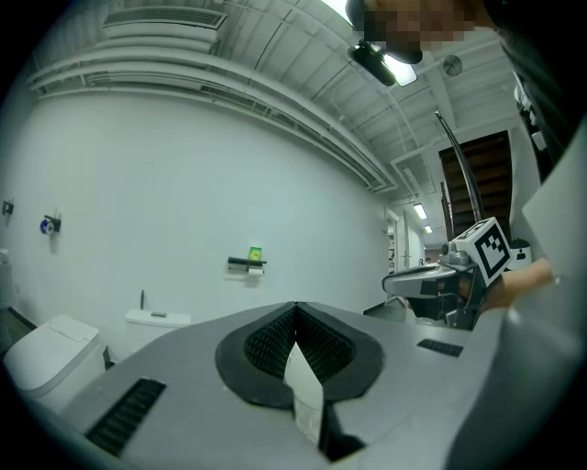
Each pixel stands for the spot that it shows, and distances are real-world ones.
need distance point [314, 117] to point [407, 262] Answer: The distance is about 10.4 feet.
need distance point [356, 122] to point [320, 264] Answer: The distance is about 6.4 feet.
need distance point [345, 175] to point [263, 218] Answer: The distance is about 5.3 feet.
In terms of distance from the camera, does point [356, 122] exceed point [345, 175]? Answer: No.
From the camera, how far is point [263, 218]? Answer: The depth is 4.0 feet.
